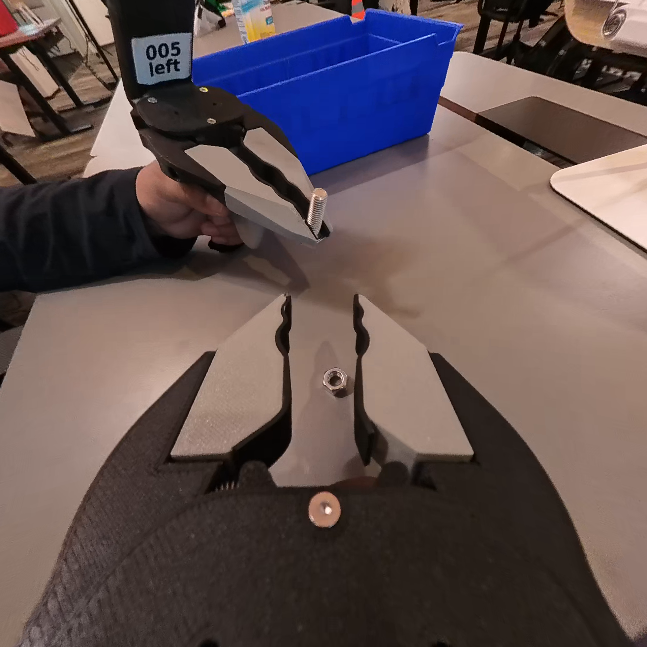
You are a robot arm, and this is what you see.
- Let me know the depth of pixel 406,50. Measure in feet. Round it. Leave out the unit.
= 1
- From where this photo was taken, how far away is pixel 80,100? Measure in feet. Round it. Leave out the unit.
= 11
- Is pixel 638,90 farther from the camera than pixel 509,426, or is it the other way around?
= pixel 638,90
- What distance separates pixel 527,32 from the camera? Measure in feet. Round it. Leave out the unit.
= 8
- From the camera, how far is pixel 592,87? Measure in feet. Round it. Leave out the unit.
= 6
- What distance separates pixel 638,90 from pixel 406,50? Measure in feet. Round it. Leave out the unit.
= 7
